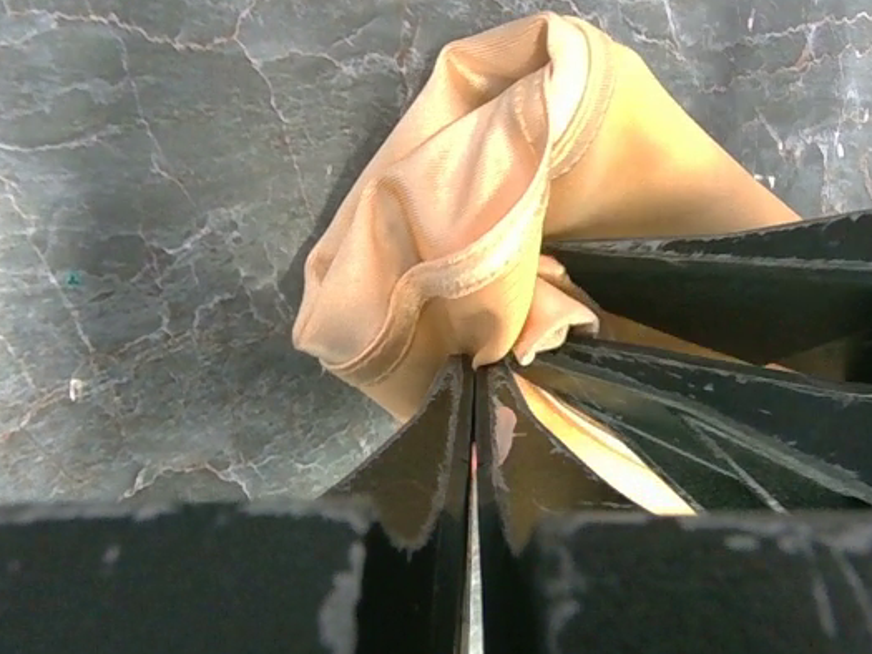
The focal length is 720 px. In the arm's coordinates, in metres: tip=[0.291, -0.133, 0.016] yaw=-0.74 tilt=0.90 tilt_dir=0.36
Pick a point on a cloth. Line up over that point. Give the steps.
Cloth: at (543, 146)
Where the gripper would land: (454, 363)
Error right in the image ≈ 0.003 m
Error up in the image ≈ 0.044 m
Image right, in the arm's axes = (cos(yaw), sin(yaw)) = (cos(-0.74), sin(-0.74)) = (0.738, -0.674)
Image up, in the arm's axes = (-sin(yaw), cos(yaw)) = (0.674, 0.738)
Move = error right · image right + error up · image up = 0.003 · (0.738, -0.674) + 0.044 · (0.674, 0.738) = (0.032, 0.030) m
Goal = tip + move = (0.291, -0.133) + (0.032, 0.030) = (0.323, -0.103) m
Distance to move = √(0.032² + 0.030²) = 0.044 m
Lined up before the move (within 0.02 m)? 0.044 ≥ 0.02, so no
